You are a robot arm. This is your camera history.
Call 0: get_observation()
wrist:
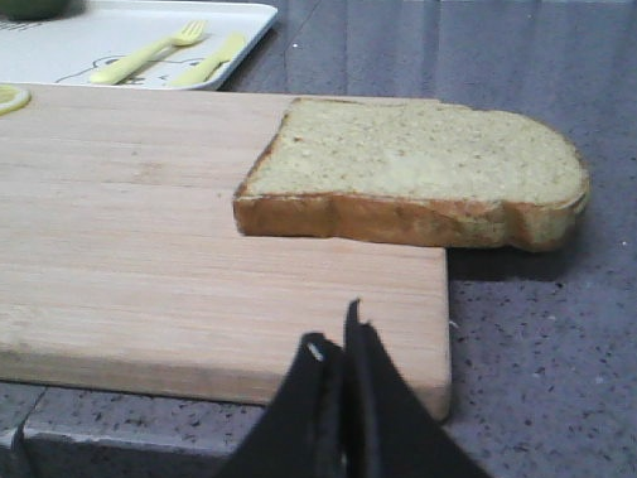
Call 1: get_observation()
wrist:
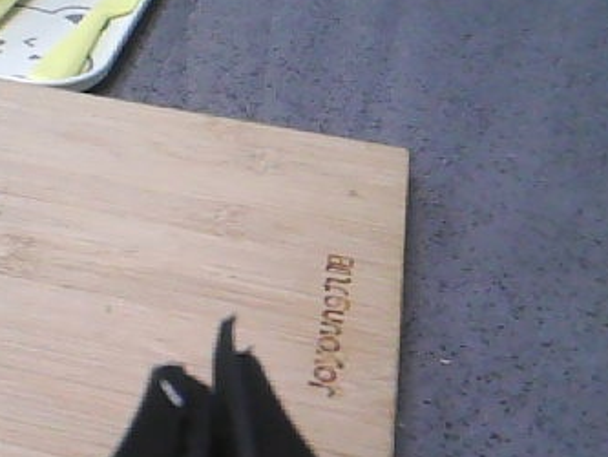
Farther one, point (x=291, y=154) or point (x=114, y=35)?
point (x=114, y=35)
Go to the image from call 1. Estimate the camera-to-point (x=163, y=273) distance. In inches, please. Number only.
13.0
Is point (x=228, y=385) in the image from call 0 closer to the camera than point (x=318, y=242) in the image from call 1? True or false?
true
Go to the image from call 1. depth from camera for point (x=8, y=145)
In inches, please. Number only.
14.8
